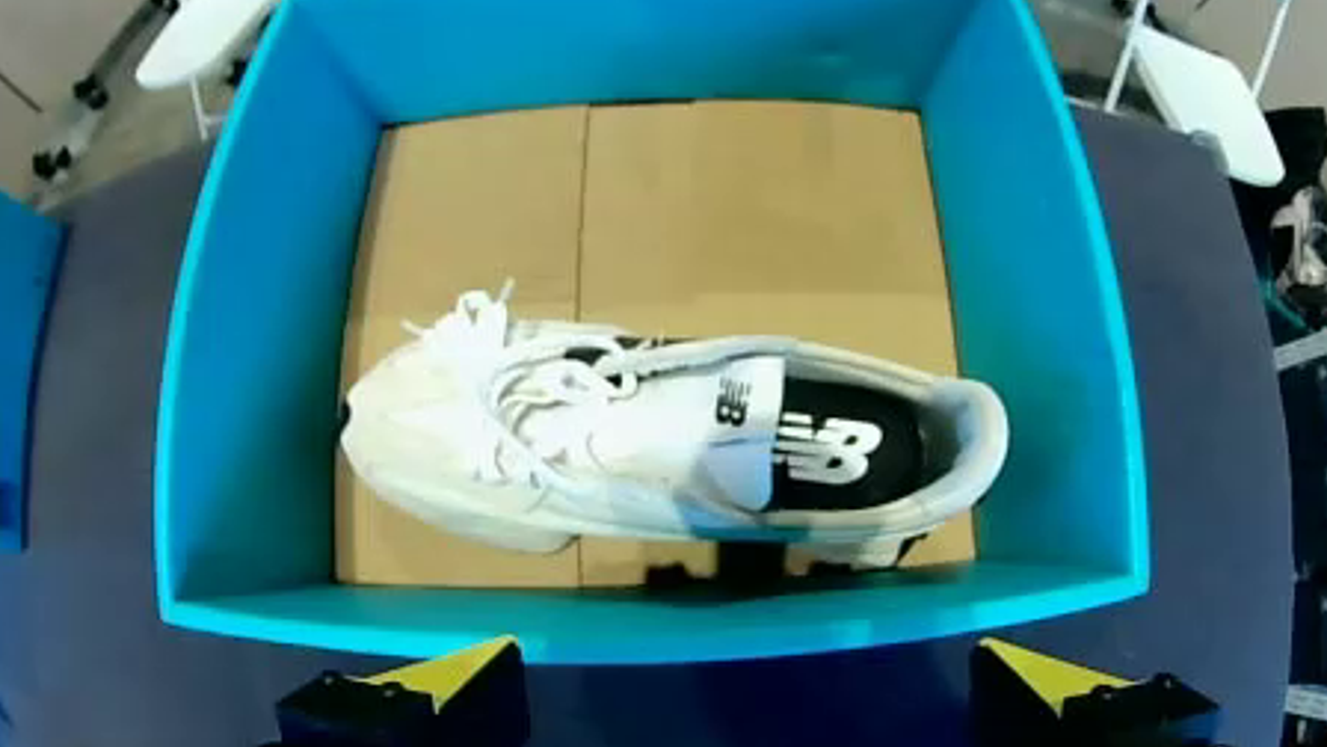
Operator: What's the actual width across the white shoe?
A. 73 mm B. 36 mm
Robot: A.
